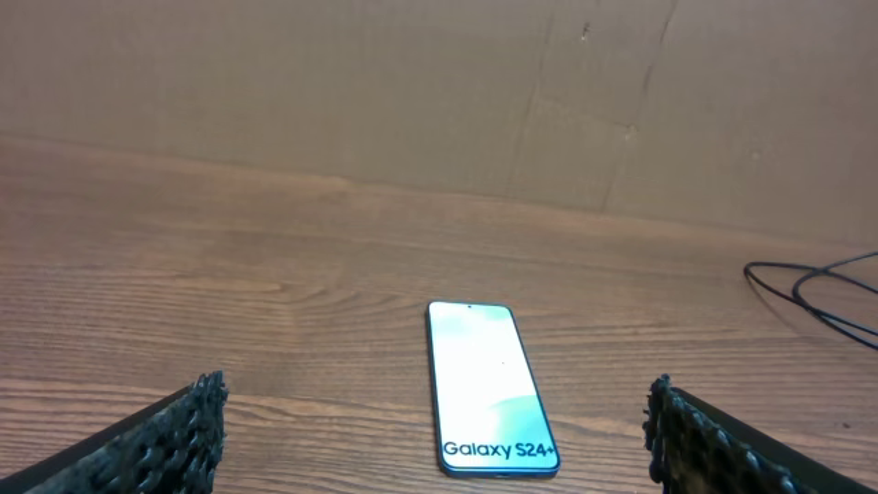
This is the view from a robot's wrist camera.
Prompt: Where's the phone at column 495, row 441 relative to you, gripper frame, all three ways in cm? Roughly is fine. Write numbers in words.
Response: right four centimetres, then down sixteen centimetres, then forward thirteen centimetres

